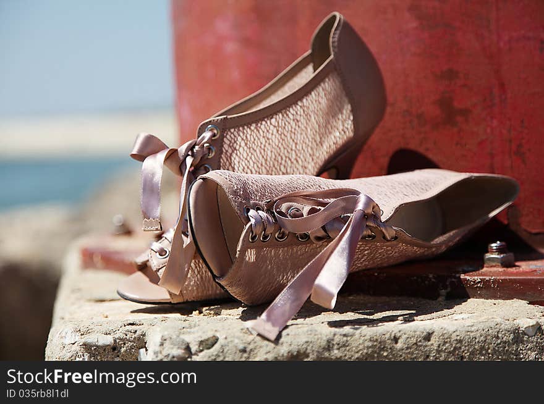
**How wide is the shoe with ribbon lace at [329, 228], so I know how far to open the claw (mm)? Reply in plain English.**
It measures about 82 mm.

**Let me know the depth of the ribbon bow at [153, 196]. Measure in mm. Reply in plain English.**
697 mm, roughly.

